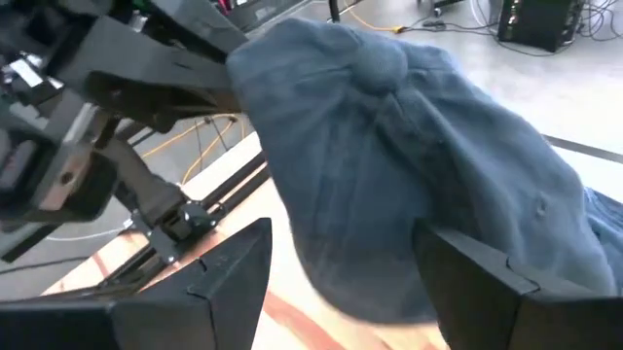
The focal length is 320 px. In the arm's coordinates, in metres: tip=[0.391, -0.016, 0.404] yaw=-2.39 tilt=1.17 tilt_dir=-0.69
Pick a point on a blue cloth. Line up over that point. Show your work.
Blue cloth: at (396, 149)
Where the gripper would land: (357, 253)
Error right in the picture ≈ 0.022 m
Error up in the picture ≈ 0.023 m
Picture right, in the arm's axes = (cos(yaw), sin(yaw)) = (cos(-2.39), sin(-2.39)) = (-0.731, -0.683)
Picture up, in the arm's axes = (-sin(yaw), cos(yaw)) = (0.683, -0.731)
Move = error right × picture right + error up × picture up = 0.022 × (-0.731, -0.683) + 0.023 × (0.683, -0.731) = (0.000, -0.032) m
Goal = tip + move = (0.391, -0.016) + (0.000, -0.032) = (0.391, -0.048) m
Distance to move = √(0.000² + (-0.032)²) = 0.032 m
Lined up already (within 0.02 m)? 0.032 ≥ 0.02, so no
